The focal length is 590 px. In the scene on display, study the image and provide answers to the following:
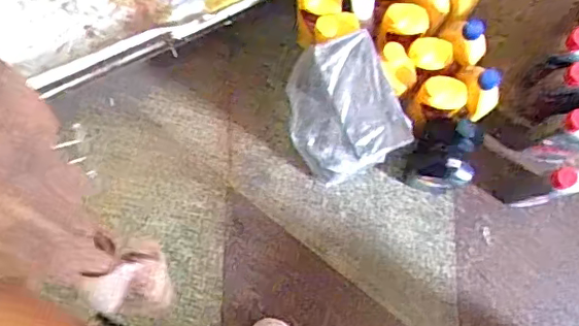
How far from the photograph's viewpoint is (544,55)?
1338 mm

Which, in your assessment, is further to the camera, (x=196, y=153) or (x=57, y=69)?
(x=196, y=153)

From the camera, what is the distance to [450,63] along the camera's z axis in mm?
1286

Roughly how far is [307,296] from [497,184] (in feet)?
1.72

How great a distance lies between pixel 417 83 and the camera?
1.30 m

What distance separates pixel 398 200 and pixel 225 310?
0.50 metres

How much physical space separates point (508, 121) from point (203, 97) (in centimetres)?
73.2

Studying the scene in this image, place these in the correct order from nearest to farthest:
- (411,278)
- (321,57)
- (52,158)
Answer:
1. (52,158)
2. (321,57)
3. (411,278)

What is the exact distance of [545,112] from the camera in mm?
1310

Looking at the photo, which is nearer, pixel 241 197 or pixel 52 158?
pixel 52 158

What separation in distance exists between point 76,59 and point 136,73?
170 mm

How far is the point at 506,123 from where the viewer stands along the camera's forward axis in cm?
139.5

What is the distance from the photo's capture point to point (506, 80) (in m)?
1.44

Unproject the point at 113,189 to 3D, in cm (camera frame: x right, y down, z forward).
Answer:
(-42.6, 6.4, 143.0)

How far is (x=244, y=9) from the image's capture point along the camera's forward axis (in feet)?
4.49

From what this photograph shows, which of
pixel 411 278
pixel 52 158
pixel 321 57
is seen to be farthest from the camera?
pixel 411 278

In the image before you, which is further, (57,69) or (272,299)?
(272,299)

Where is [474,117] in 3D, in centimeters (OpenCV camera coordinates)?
(41.2, -10.2, 131.3)

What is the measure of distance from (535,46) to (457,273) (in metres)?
0.57

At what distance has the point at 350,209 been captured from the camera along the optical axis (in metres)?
1.46

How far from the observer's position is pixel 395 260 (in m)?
1.43

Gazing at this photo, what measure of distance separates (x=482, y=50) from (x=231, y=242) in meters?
0.73

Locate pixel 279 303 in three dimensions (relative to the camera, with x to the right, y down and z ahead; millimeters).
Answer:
(-24, 343, 1438)
